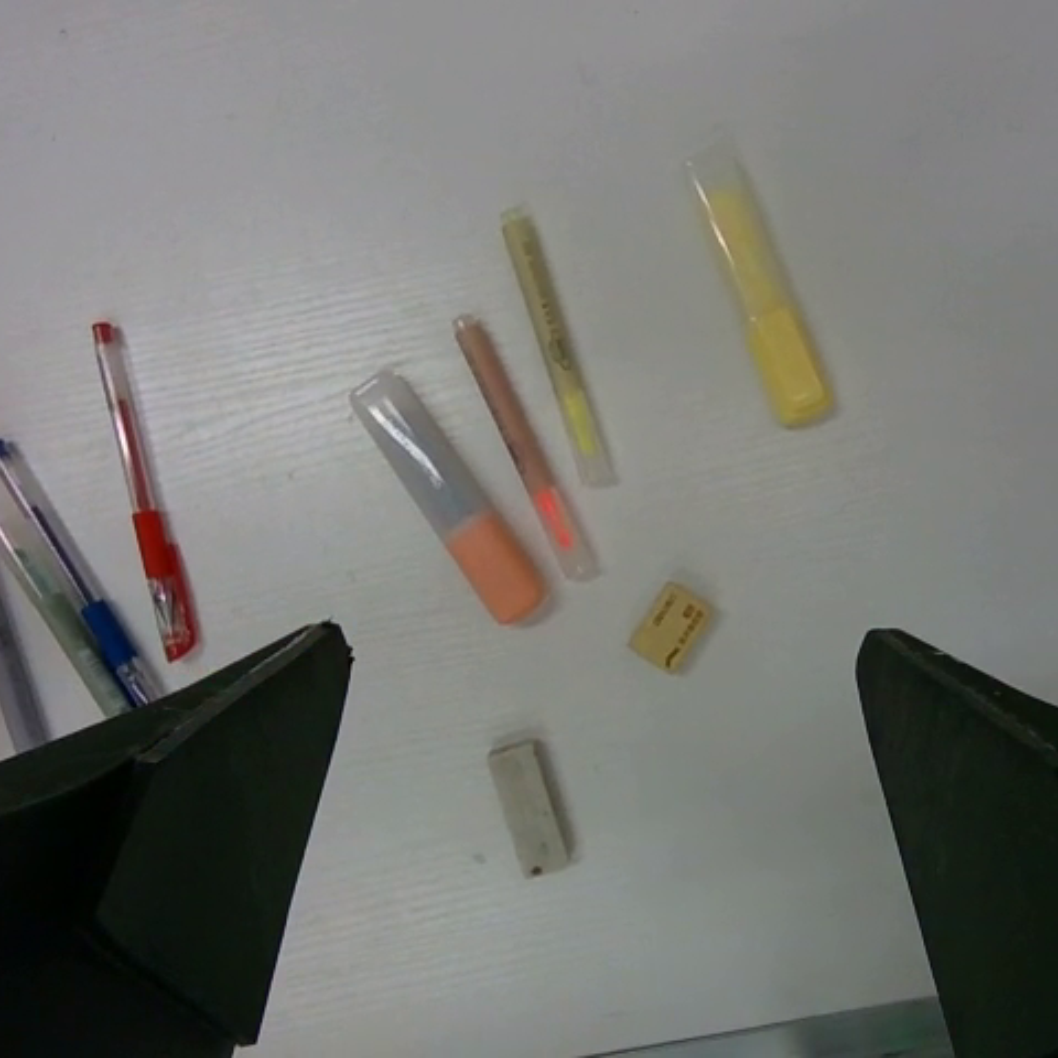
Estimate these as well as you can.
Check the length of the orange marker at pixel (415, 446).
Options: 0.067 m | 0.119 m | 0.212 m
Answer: 0.119 m
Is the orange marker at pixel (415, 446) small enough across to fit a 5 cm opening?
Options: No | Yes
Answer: Yes
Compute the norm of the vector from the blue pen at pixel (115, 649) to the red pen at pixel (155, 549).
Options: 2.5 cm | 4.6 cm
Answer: 4.6 cm
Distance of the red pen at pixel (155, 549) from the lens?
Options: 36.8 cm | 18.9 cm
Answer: 36.8 cm
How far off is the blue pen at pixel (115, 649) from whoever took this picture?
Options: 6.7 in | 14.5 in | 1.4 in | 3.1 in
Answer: 14.5 in
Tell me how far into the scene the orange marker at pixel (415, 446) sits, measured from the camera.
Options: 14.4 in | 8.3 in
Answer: 14.4 in
